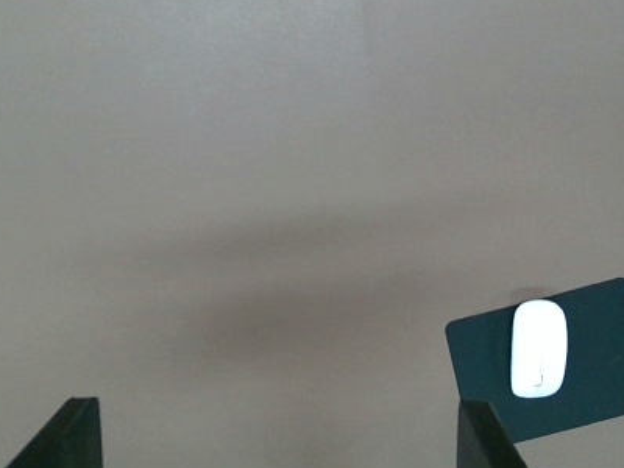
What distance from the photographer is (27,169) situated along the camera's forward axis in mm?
606

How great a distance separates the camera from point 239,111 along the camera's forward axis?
23.53 inches

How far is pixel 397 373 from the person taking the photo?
67.4 cm

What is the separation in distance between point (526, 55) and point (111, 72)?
413 millimetres

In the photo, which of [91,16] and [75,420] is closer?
[75,420]

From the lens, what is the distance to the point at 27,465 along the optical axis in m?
0.121

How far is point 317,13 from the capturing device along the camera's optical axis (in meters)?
0.576

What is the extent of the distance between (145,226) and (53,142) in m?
0.124

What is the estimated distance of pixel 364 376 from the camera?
0.674 meters

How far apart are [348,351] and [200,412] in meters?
0.176

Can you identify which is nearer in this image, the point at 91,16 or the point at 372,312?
the point at 91,16

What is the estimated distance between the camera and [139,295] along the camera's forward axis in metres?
0.643

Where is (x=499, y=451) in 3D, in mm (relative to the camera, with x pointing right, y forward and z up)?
(38, 125, -44)

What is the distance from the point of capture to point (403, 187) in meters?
0.622

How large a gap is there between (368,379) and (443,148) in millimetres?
263

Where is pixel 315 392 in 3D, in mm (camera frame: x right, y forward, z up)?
(4, 677, -172)

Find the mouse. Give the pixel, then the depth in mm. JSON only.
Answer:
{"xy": [540, 347], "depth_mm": 657}

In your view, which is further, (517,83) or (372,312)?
(372,312)
